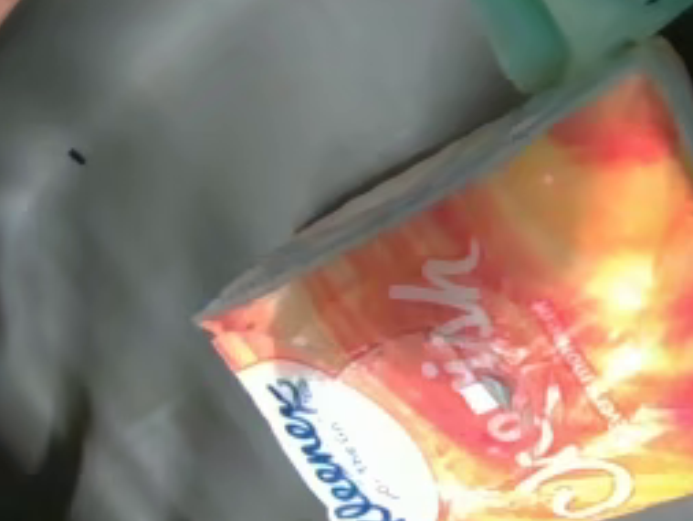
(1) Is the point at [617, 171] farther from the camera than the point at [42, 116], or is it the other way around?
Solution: the point at [42, 116]
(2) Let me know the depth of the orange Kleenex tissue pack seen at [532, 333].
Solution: 10.3 centimeters
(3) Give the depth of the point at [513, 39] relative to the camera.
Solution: 11.0 centimeters
